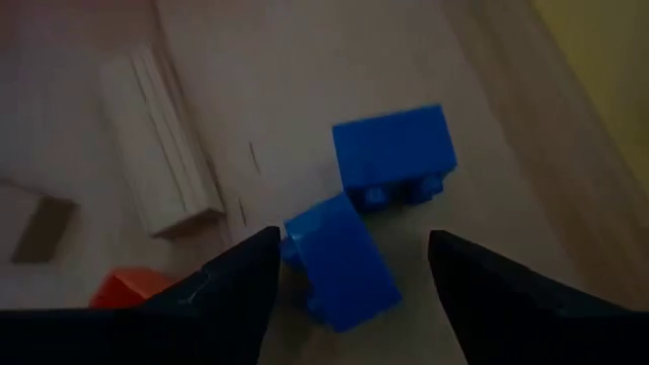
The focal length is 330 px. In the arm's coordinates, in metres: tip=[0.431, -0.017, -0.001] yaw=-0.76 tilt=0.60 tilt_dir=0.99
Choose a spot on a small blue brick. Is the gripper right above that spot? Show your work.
Small blue brick: pixel (343, 261)
Where the gripper would land: (359, 239)
Gap right in the picture ≈ -0.004 m
Gap up in the picture ≈ -0.007 m
Picture right, in the arm's axes = (cos(yaw), sin(yaw)) = (cos(-0.76), sin(-0.76)) = (0.725, -0.689)
Picture up, in the arm's axes = (-sin(yaw), cos(yaw)) = (0.689, 0.725)
Move = gap right · picture right + gap up · picture up = -0.004 · (0.725, -0.689) + (-0.007) · (0.689, 0.725) = (-0.008, -0.002) m
Target = tip + move = (0.431, -0.017) + (-0.008, -0.002) = (0.423, -0.019) m
Distance to move = √((-0.008)² + (-0.002)²) = 0.008 m
Lined up (within 0.02 m)? 0.008 < 0.02, so yes
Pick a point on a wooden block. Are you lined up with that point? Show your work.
Wooden block: pixel (162, 142)
Where the gripper would land: (359, 239)
Gap right in the picture ≈ -0.069 m
Gap up in the picture ≈ 0.034 m
Picture right, in the arm's axes = (cos(yaw), sin(yaw)) = (cos(-0.76), sin(-0.76)) = (0.725, -0.689)
Picture up, in the arm's axes = (-sin(yaw), cos(yaw)) = (0.689, 0.725)
Move = gap right · picture right + gap up · picture up = -0.069 · (0.725, -0.689) + 0.034 · (0.689, 0.725) = (-0.027, 0.072) m
Target = tip + move = (0.431, -0.017) + (-0.027, 0.072) = (0.404, 0.055) m
Distance to move = √((-0.027)² + 0.072²) = 0.077 m
Lined up (within 0.02 m)? 0.077 ≥ 0.02, so no
